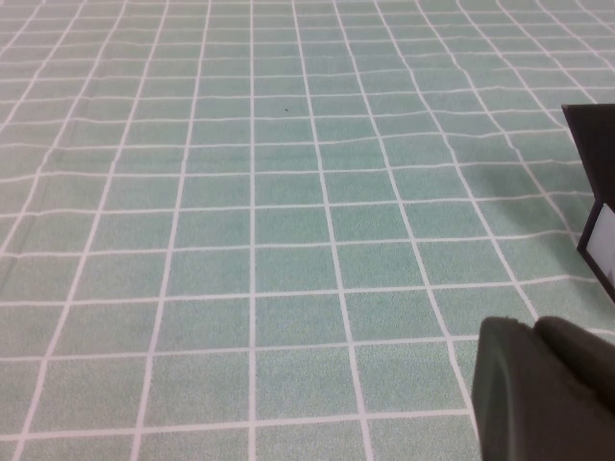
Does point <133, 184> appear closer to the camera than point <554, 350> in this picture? no
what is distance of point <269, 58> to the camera around 54.3 cm
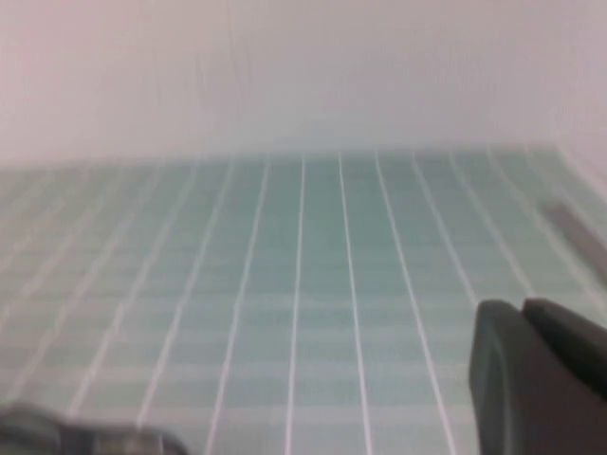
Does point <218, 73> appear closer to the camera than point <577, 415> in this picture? no
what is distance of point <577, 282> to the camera around 49.4 cm
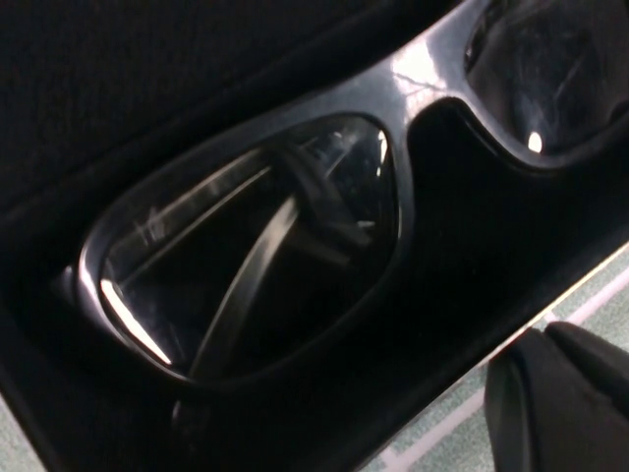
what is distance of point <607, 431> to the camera around 7.4 cm
